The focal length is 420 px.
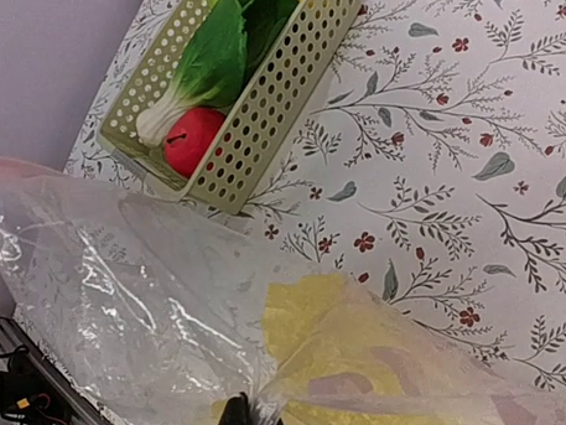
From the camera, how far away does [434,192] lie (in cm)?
32.1

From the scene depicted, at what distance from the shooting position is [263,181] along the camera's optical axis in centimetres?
41.6

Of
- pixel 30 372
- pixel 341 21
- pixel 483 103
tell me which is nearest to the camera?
pixel 483 103

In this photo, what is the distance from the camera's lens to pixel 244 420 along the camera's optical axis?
8.1 centimetres

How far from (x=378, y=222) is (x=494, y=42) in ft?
0.64

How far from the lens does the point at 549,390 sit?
229 millimetres

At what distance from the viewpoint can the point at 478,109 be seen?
1.046ft

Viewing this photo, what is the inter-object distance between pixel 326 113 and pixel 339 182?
0.08 metres

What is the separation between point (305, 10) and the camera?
35.8cm

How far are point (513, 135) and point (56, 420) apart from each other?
0.60 m

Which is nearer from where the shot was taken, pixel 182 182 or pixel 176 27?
pixel 182 182

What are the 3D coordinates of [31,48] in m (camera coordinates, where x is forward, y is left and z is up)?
(0.621, 0.445, 0.292)

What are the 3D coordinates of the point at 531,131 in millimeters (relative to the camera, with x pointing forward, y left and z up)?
(289, -196, 60)

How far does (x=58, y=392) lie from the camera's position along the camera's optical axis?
48.2 cm

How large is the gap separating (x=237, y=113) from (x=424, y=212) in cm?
17.5

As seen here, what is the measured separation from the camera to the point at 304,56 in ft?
1.26

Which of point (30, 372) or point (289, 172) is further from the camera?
point (30, 372)

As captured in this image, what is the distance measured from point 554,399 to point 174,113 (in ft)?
1.42

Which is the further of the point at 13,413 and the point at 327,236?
the point at 13,413

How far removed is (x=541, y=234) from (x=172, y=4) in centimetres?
65.6

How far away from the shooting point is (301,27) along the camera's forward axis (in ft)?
1.20

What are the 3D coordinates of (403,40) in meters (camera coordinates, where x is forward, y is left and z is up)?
(0.379, -0.120, 0.166)

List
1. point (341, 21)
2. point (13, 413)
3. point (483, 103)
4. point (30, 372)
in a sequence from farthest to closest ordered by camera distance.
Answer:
point (30, 372), point (13, 413), point (341, 21), point (483, 103)
